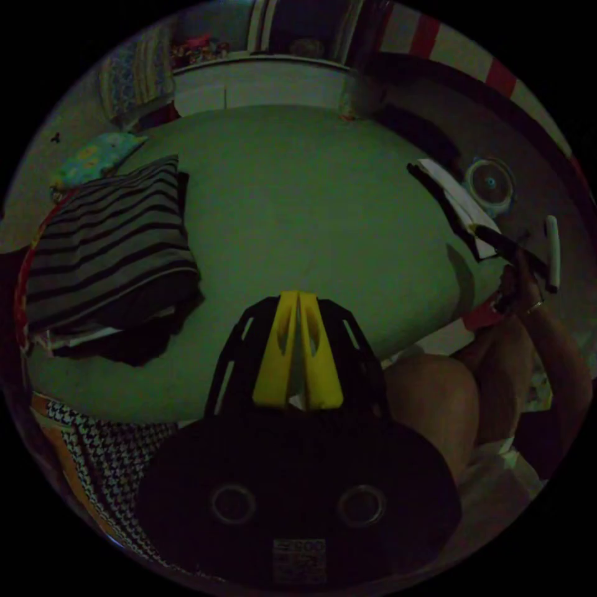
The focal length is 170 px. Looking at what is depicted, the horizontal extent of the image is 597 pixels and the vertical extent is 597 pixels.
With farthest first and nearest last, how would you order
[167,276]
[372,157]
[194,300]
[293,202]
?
[372,157]
[293,202]
[194,300]
[167,276]

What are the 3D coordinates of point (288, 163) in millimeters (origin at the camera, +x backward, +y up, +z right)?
(-563, 566, -55)

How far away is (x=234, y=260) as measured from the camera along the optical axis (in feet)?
1.344

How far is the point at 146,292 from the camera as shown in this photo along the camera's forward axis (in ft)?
0.833

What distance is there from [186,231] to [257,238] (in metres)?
0.219

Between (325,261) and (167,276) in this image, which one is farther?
(325,261)

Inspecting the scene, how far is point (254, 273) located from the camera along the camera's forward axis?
40.7 centimetres

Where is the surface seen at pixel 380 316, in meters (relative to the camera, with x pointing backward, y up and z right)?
(-0.422, -0.028, 0.201)

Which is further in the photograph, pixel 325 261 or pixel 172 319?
pixel 325 261

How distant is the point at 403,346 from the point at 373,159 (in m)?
0.891

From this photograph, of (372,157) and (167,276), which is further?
(372,157)

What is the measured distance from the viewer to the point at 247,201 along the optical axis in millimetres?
468

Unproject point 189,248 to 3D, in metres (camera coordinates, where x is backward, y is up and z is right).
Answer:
(-0.396, 0.151, -0.302)

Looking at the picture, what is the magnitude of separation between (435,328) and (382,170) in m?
0.738

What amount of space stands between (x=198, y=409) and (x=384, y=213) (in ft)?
2.643

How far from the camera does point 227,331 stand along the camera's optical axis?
365 millimetres

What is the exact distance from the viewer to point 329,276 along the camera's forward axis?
0.432 m

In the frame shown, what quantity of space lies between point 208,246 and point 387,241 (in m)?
0.524

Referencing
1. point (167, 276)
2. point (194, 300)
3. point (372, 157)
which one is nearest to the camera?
point (167, 276)

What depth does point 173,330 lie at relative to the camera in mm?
343

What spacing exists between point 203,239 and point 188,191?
251 mm

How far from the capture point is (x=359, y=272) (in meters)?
0.447

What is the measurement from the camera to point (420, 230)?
533mm
